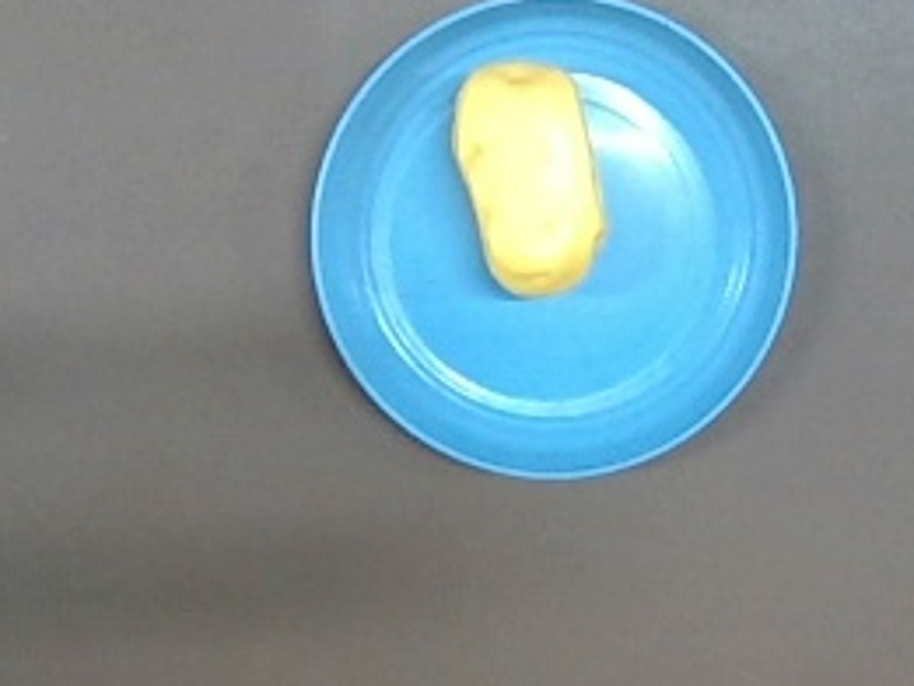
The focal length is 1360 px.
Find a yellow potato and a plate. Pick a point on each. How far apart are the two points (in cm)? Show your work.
Yellow potato: pixel (516, 127), depth ≈ 51.5 cm
Plate: pixel (586, 379), depth ≈ 57.9 cm
Gap in the image plane ≈ 9.8 cm
Depth gap = 57.9 − 51.5 = 6.4 cm
Straight-line distance = √(gap in the image plane² + depth gap²) = √(9.8² + 6.4²) = 11.7 cm
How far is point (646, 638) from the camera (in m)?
0.607
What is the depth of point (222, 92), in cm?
56.6
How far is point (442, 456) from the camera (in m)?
0.593
